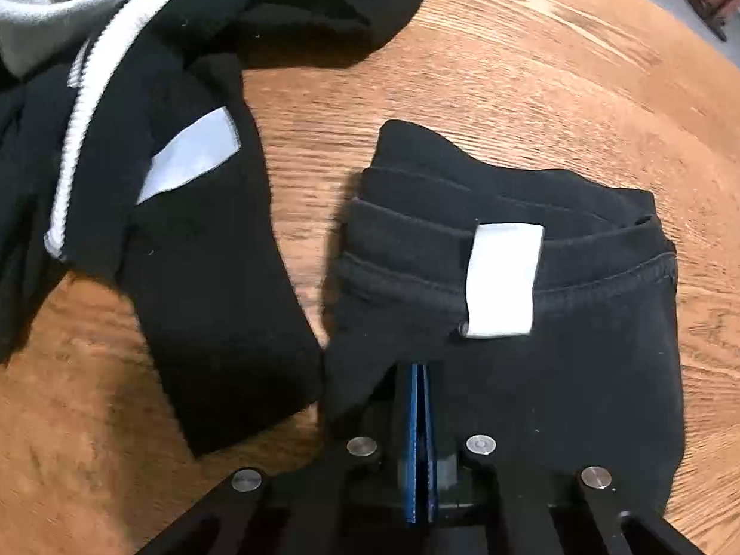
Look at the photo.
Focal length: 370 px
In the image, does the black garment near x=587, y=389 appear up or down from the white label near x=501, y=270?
down
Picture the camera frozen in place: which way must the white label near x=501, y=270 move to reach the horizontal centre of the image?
left
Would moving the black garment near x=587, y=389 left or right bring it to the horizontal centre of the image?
left
